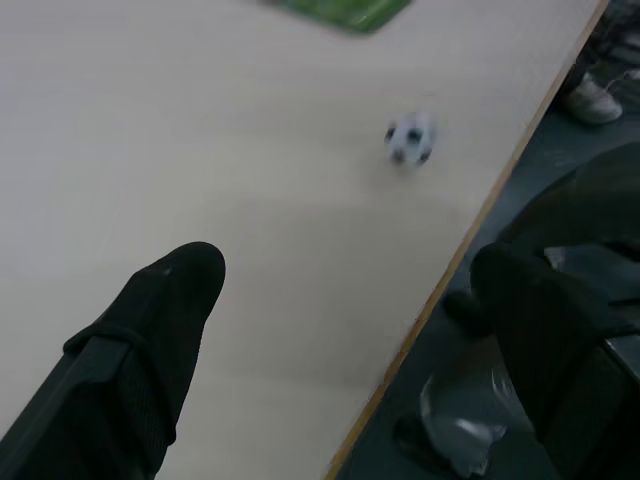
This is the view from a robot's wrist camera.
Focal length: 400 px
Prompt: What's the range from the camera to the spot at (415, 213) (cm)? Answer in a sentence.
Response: Measured from the camera, the spot at (415, 213) is 17.1 cm away.

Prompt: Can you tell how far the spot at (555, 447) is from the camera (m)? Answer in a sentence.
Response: The distance between the lens and the spot at (555, 447) is 0.068 m.

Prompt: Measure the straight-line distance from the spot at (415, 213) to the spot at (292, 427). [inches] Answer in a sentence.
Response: The vector from the spot at (415, 213) to the spot at (292, 427) has a length of 3.9 in.

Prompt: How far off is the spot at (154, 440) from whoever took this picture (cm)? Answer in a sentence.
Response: The camera is separated from the spot at (154, 440) by 6.8 cm.

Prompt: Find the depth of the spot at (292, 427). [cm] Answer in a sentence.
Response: Measured from the camera, the spot at (292, 427) is 12.4 cm away.

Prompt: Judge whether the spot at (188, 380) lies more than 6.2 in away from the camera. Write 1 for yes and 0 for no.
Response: 0

